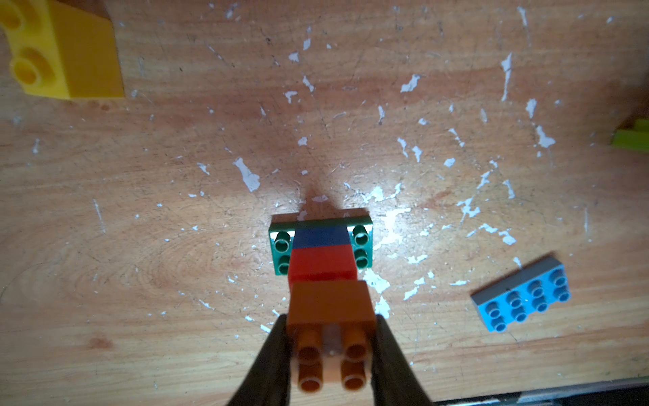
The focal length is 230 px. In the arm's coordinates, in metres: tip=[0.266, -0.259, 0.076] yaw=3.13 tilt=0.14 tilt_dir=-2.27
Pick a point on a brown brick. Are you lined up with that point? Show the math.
Brown brick: pixel (330, 302)
Going straight down, the gripper lands at: (328, 325)
Offset right in the image ~ 0.000 m
Offset up in the image ~ 0.018 m
Image right, in the arm's axes = (cos(yaw), sin(yaw)) = (cos(3.13), sin(3.13)) = (-1.000, 0.012)
Image up, in the arm's axes = (-sin(yaw), cos(yaw)) = (-0.012, -1.000)
Move = offset right * image right + offset up * image up = 0.000 * (-1.000, 0.012) + 0.018 * (-0.012, -1.000) = (0.000, -0.018) m
Goal = tip + move = (0.266, -0.259) + (0.000, -0.018) = (0.266, -0.277) m
Distance to move = sqrt(0.000**2 + (-0.018)**2) = 0.018 m
Lined up (within 0.02 m)? 0.018 < 0.02, so yes
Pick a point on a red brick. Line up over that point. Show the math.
Red brick: pixel (321, 263)
Going straight down, the gripper lands at: (328, 325)
Offset right in the image ~ -0.001 m
Offset up in the image ~ 0.016 m
Image right, in the arm's axes = (cos(yaw), sin(yaw)) = (cos(3.13), sin(3.13)) = (-1.000, 0.012)
Image up, in the arm's axes = (-sin(yaw), cos(yaw)) = (-0.012, -1.000)
Move = offset right * image right + offset up * image up = -0.001 * (-1.000, 0.012) + 0.016 * (-0.012, -1.000) = (0.001, -0.016) m
Goal = tip + move = (0.266, -0.259) + (0.001, -0.016) = (0.267, -0.275) m
Distance to move = sqrt(0.001**2 + (-0.016)**2) = 0.016 m
Lined up to begin with (within 0.02 m)? 0.016 < 0.02, so yes
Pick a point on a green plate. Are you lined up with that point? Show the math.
Green plate: pixel (362, 242)
Going straight down, the gripper lands at: (328, 325)
Offset right in the image ~ 0.025 m
Offset up in the image ~ 0.007 m
Image right, in the arm's axes = (cos(yaw), sin(yaw)) = (cos(3.13), sin(3.13)) = (-1.000, 0.012)
Image up, in the arm's axes = (-sin(yaw), cos(yaw)) = (-0.012, -1.000)
Move = offset right * image right + offset up * image up = 0.025 * (-1.000, 0.012) + 0.007 * (-0.012, -1.000) = (-0.025, -0.007) m
Goal = tip + move = (0.266, -0.259) + (-0.025, -0.007) = (0.241, -0.266) m
Distance to move = sqrt((-0.025)**2 + (-0.007)**2) = 0.026 m
Lined up (within 0.02 m)? 0.026 >= 0.02, so no
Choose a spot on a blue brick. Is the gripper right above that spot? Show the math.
Blue brick: pixel (321, 237)
Going straight down, the gripper lands at: (328, 325)
Offset right in the image ~ 0.000 m
Offset up in the image ~ 0.016 m
Image right, in the arm's axes = (cos(yaw), sin(yaw)) = (cos(3.13), sin(3.13)) = (-1.000, 0.012)
Image up, in the arm's axes = (-sin(yaw), cos(yaw)) = (-0.012, -1.000)
Move = offset right * image right + offset up * image up = 0.000 * (-1.000, 0.012) + 0.016 * (-0.012, -1.000) = (0.000, -0.016) m
Goal = tip + move = (0.266, -0.259) + (0.000, -0.016) = (0.266, -0.275) m
Distance to move = sqrt(0.000**2 + (-0.016)**2) = 0.016 m
Lined up (within 0.02 m)? 0.016 < 0.02, so yes
